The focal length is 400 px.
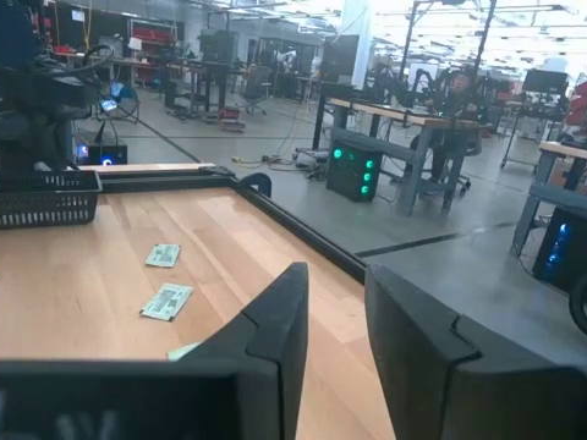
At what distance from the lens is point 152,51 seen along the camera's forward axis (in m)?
4.367

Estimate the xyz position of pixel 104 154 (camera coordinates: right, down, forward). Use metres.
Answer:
(-1.277, -0.443, 2.659)

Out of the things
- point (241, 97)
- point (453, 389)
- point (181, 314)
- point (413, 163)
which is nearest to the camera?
point (453, 389)

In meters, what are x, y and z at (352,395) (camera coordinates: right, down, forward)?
(0.050, 0.148, 0.333)

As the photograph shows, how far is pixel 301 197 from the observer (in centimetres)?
345.6

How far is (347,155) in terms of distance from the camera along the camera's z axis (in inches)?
140.06

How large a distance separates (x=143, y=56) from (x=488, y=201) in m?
3.988

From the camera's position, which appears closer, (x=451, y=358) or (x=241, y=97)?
(x=451, y=358)

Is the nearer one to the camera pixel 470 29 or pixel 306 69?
pixel 470 29

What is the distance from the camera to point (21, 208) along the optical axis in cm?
51.8

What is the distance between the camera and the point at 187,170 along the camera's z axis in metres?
0.851

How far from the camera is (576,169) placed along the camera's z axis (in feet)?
9.022

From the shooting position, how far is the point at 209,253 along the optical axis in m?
0.538

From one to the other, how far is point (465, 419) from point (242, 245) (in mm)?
533

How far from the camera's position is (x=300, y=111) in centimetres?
484.4

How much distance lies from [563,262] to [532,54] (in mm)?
2493

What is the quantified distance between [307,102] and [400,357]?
5.010 m

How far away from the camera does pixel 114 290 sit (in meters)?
0.431

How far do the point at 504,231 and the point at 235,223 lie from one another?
3.241 metres

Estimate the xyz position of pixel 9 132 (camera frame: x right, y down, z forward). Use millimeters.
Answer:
(-337, -104, 464)

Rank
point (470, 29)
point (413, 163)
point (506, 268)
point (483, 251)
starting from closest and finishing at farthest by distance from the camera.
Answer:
1. point (506, 268)
2. point (483, 251)
3. point (413, 163)
4. point (470, 29)

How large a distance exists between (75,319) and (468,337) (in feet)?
1.316

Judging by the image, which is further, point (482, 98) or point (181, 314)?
point (482, 98)
